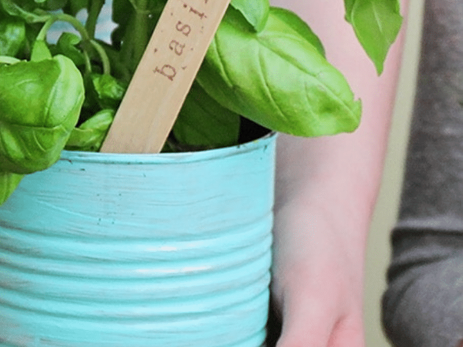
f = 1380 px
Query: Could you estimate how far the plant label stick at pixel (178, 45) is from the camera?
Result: 436 mm
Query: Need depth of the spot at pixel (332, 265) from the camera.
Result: 533 mm
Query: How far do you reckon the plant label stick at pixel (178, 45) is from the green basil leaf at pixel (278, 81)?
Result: 34 mm
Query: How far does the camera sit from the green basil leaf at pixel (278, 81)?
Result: 440 mm
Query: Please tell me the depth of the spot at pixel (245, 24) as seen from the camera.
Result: 444 mm
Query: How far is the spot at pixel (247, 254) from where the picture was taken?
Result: 466 mm
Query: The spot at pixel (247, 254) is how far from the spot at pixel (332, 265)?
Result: 79 mm
